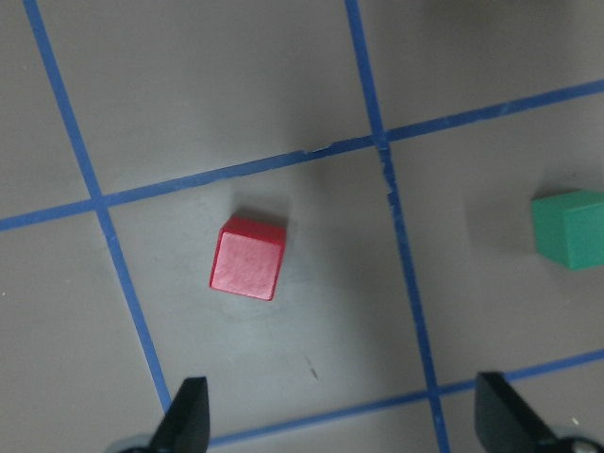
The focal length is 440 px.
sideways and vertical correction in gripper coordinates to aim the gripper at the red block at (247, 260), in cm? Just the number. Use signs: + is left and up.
[+5.0, +2.3]

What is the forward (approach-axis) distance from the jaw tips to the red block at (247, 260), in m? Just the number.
0.127

